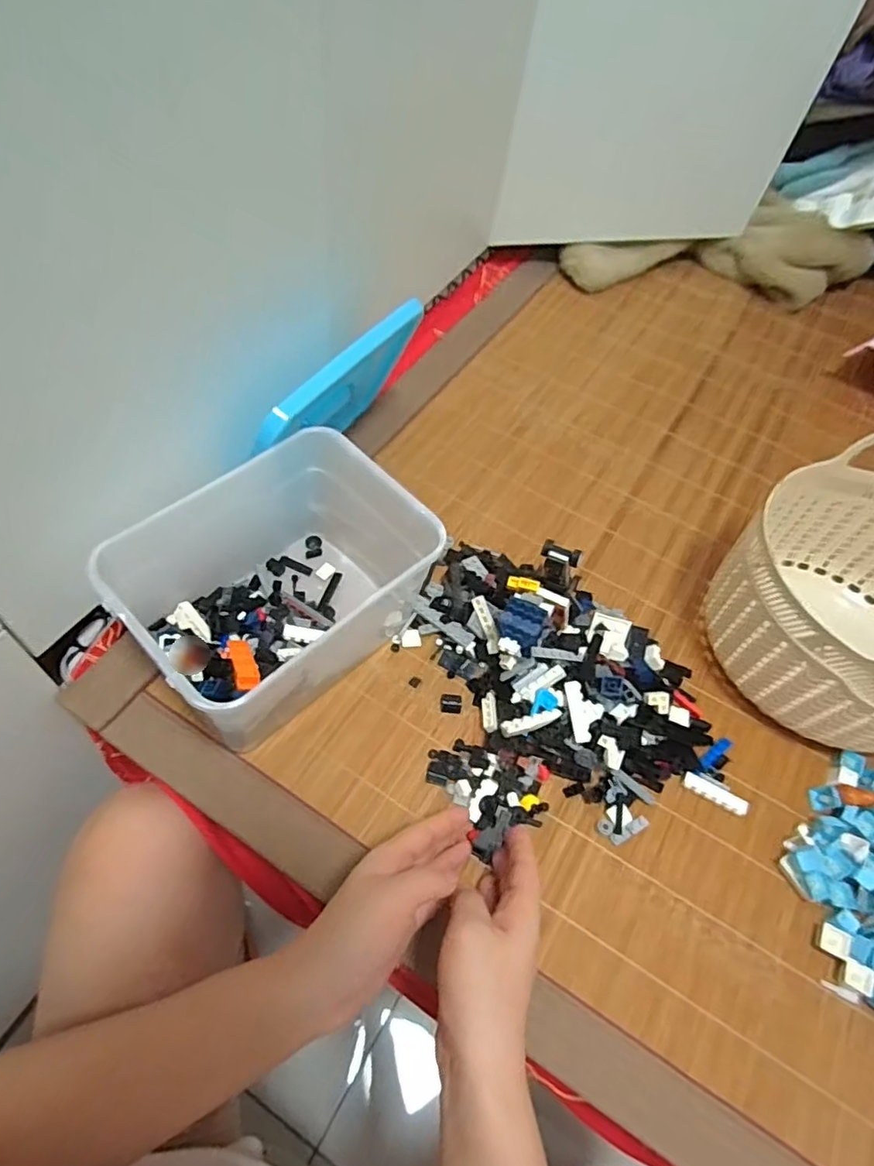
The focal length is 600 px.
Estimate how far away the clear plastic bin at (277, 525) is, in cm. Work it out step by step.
Edge pixels: (156, 668), (394, 479)
Physical size ≈ 23.2 cm
Apparent size = √((394 − 156)² + (668 − 479)²) = 304 px
Depth = focal length × physical size / apparent size = 600 × 23.2 / 304 = 45.8 cm
